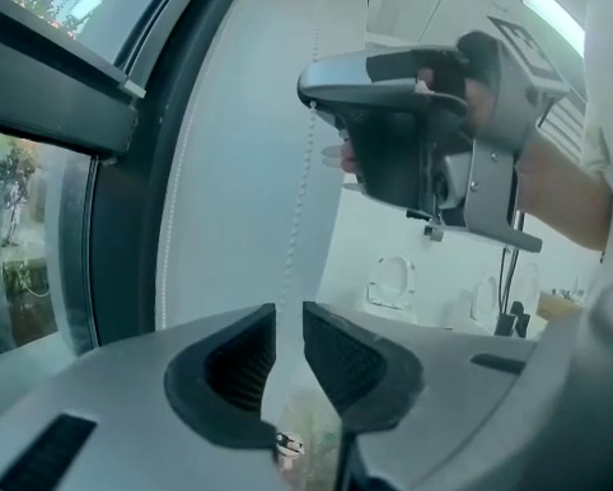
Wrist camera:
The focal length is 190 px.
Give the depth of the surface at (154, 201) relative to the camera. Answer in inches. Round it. 8in
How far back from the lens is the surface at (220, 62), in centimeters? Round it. 18cm
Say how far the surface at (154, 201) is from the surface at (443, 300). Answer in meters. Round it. 2.27m
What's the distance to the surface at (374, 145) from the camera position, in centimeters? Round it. 11cm
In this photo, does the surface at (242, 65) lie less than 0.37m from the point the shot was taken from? Yes
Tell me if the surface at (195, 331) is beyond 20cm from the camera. No
